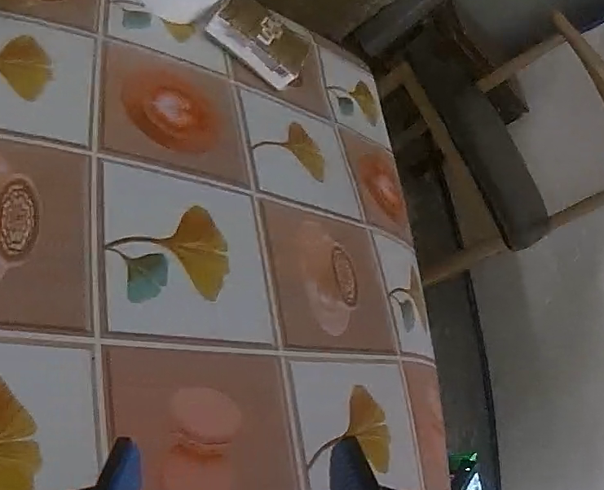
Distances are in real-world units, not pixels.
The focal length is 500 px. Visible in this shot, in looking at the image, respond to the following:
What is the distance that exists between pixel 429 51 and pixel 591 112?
1.828 ft

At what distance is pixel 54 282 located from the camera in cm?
19.3

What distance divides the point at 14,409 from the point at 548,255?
4.670 feet

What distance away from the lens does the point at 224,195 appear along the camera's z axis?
0.29 m

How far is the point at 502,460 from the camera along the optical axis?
4.079 ft

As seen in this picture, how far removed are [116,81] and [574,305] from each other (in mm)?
1301

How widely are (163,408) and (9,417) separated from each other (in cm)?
6.8

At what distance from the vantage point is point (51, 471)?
0.16 m

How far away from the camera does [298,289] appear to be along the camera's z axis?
11.45 inches

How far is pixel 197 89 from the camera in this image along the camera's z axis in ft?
1.04

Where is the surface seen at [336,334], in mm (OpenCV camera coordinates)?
(21, 52, 295)

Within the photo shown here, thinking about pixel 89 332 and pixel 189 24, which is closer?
pixel 89 332

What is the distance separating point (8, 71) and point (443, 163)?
1.60 metres

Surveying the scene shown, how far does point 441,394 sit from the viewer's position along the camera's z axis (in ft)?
3.92

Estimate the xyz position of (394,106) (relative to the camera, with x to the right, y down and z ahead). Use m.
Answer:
(0.269, -0.400, 1.383)

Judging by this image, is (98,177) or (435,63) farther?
(435,63)

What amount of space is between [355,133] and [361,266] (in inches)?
5.62

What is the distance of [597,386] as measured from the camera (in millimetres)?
1114

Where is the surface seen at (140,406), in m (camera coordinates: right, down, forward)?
(-0.067, 0.067, 0.194)

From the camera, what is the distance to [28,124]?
0.716 feet

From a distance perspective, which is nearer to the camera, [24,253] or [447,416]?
[24,253]

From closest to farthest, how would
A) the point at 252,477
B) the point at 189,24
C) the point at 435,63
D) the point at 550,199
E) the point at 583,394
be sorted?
the point at 252,477 → the point at 189,24 → the point at 435,63 → the point at 583,394 → the point at 550,199

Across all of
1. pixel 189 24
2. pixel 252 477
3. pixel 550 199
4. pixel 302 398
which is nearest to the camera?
pixel 252 477
